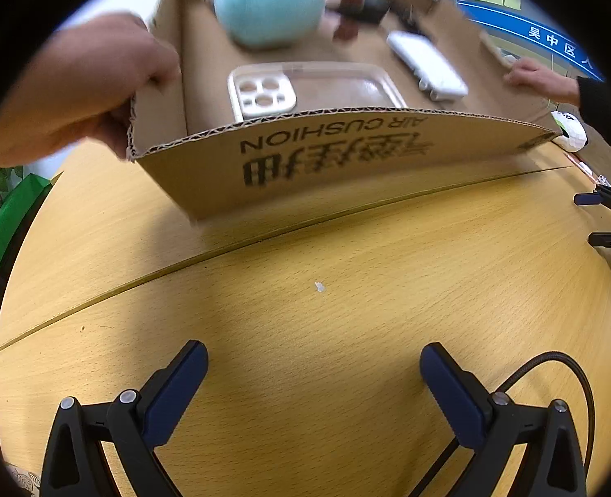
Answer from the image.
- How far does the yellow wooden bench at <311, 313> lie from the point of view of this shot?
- Its depth is about 4.7 inches.
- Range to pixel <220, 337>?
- Looks like 4.4 inches.
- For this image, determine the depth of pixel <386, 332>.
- 4.4 inches, roughly.
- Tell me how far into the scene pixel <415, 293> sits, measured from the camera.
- Its depth is about 4.9 inches.
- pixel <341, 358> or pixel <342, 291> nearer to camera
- The closer one is pixel <341, 358>.
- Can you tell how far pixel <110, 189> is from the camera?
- The camera is 6.7 inches from pixel <110, 189>.
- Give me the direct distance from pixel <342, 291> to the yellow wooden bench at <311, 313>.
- Roughly 0.8 inches in a straight line.
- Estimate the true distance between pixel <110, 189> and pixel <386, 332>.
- They're about 9.4 inches apart.
